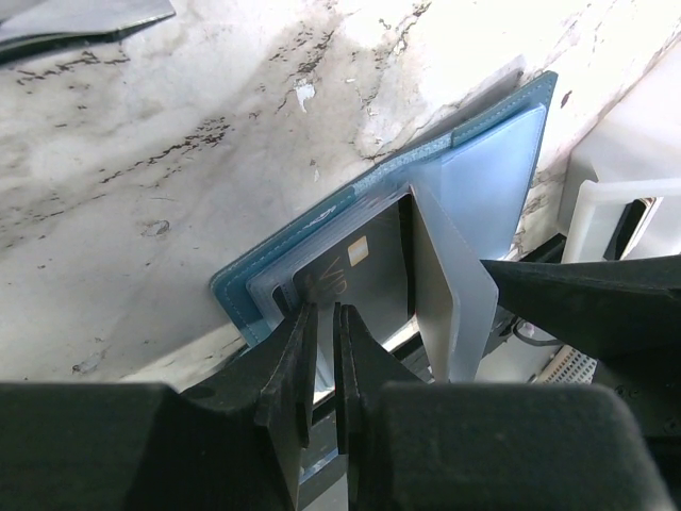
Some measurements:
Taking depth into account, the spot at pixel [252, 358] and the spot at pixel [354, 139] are 77mm apart.
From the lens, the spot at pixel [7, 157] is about 77mm away.
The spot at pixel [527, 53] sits 170mm from the camera.
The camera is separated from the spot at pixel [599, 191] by 243mm.
